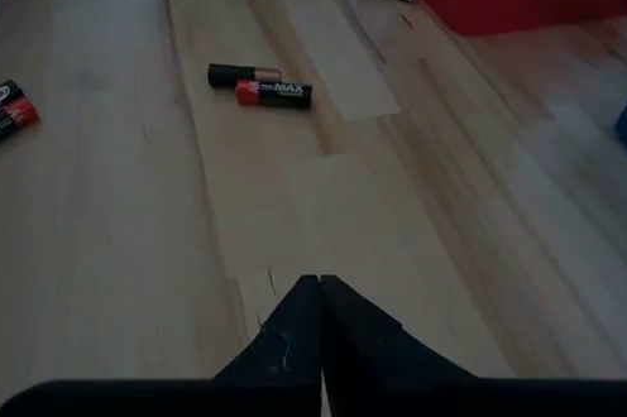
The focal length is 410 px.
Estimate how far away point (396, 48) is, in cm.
30.8
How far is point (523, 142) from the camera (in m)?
0.25
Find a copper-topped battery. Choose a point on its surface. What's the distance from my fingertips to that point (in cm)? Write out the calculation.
Where the fingertips would meet: at (319, 291), depth ≈ 10.9 cm
Copper-topped battery: at (226, 75), depth ≈ 27.0 cm
Forward = object depth − fingertip depth = 27.0 − 10.9 = 16.1 cm
Right of the fingertips ≈ -4.6 cm
Down from the fingertips ≈ -11.5 cm
Total distance = √(forward² + right² + down²) = √(16.1² + (-4.6)² + (-11.5)²) = 20.3 cm
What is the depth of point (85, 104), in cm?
27.0
